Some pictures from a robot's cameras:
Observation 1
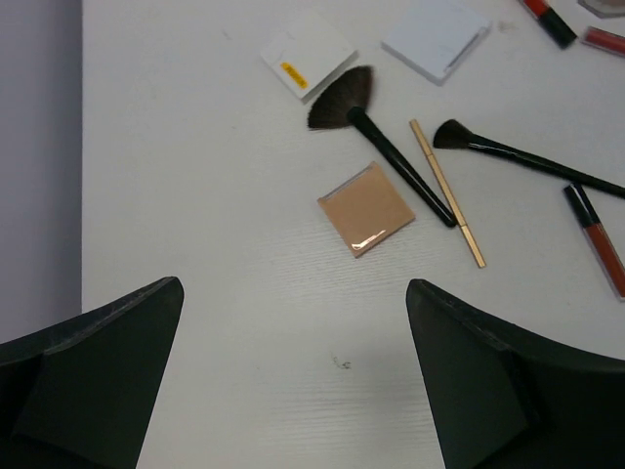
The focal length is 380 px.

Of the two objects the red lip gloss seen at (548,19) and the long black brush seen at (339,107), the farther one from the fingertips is the red lip gloss.
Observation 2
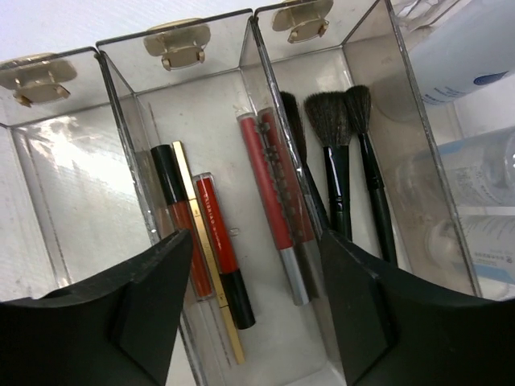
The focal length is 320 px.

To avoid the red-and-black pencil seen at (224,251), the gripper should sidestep right.
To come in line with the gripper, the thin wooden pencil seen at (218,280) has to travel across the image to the right.
